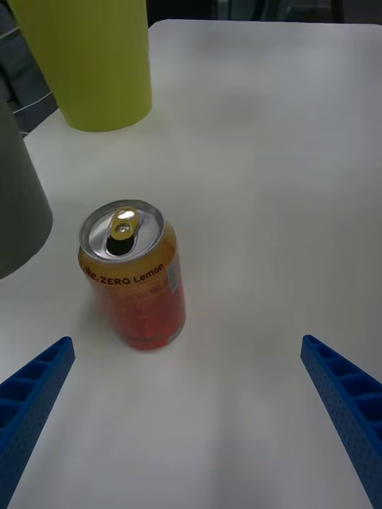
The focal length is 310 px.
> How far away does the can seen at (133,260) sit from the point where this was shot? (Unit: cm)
18.5
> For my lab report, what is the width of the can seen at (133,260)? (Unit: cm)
5.9
